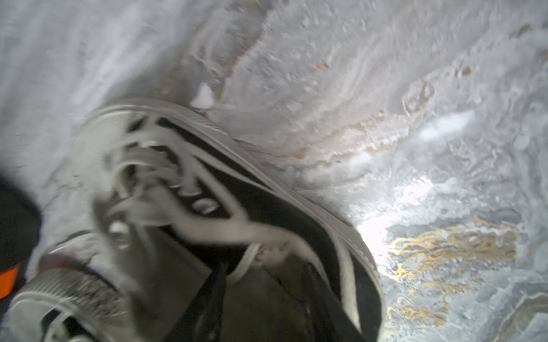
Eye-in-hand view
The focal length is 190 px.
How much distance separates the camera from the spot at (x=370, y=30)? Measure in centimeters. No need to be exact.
About 14 cm from the camera.
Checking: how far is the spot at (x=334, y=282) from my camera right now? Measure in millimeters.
Close to 92 mm.
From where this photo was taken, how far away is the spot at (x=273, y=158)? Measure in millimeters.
Roughly 161 mm from the viewpoint.
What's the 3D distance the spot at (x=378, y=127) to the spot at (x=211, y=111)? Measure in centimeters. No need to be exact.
Somewhere around 14 cm.
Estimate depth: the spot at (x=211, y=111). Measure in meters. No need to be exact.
The camera is 0.17 m from the spot at (x=211, y=111).
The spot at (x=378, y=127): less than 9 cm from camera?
No
